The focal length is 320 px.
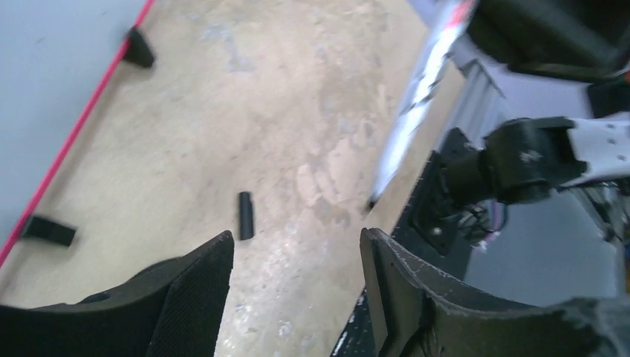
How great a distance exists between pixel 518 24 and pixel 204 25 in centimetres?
28.5

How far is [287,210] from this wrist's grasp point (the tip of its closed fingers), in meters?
0.16

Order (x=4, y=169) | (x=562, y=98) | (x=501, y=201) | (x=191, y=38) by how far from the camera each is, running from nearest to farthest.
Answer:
(x=4, y=169)
(x=191, y=38)
(x=501, y=201)
(x=562, y=98)

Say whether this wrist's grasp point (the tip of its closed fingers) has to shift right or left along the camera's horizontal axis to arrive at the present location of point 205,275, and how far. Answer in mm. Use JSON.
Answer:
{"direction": "left", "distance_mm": 31}

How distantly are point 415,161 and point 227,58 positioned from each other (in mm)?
266

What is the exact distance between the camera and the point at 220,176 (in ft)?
0.91

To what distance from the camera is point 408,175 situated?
0.41 metres

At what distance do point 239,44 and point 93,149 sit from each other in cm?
17.1

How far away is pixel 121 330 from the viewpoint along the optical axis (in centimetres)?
6.2

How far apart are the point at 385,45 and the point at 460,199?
242 millimetres

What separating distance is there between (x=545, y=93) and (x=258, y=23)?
1.761 ft

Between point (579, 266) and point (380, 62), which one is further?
point (579, 266)

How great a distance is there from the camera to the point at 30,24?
21.9 centimetres

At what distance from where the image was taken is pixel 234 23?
1.076ft

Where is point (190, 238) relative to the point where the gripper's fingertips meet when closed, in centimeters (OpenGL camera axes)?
(-9.4, -2.1, -10.3)

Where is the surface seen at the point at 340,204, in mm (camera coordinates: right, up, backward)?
(22, -24, -342)

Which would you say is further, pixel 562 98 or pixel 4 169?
pixel 562 98

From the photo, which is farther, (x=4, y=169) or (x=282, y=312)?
(x=282, y=312)

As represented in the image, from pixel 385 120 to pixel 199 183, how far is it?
9.94 inches

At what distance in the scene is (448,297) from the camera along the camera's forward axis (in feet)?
0.24

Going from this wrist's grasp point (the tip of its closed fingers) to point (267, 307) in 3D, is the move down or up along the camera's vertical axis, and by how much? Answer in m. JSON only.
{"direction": "down", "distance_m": 0.083}

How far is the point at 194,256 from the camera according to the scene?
0.340 feet

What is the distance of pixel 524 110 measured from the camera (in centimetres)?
62.0

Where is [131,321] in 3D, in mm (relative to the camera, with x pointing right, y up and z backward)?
(-39, -29, -65)

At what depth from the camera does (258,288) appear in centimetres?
27.0

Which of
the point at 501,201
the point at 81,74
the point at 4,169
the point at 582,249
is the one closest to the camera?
the point at 4,169

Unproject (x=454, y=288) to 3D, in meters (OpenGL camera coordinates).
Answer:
(0.035, -0.028, -0.082)
